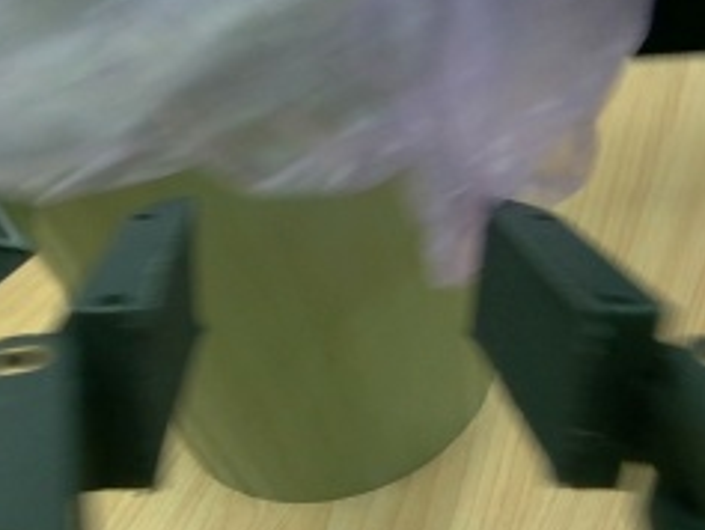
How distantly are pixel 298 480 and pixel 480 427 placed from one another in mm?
81

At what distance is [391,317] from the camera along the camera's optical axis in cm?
22.2

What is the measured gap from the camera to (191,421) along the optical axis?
255mm

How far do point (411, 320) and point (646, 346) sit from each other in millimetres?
155

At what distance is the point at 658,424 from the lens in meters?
0.074

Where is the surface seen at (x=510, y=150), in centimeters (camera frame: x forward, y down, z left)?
(10.5, -1.8, -2.5)

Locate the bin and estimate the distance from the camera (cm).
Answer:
(328,331), 21.3 cm

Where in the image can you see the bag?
[251, 34]

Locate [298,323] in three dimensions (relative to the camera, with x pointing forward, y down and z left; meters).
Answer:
(0.208, 0.018, 0.018)

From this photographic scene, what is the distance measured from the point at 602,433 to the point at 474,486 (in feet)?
0.647

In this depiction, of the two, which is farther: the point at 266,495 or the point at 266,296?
the point at 266,495

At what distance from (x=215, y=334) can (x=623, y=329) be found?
0.509 ft

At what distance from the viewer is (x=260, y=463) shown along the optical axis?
0.256 metres

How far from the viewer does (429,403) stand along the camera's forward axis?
25.7 cm

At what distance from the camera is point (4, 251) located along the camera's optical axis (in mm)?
2000

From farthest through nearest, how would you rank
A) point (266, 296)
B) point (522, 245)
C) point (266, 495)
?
point (266, 495) → point (266, 296) → point (522, 245)

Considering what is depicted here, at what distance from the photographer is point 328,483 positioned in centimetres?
26.2

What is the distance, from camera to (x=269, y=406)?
232 millimetres

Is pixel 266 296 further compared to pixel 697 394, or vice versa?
pixel 266 296
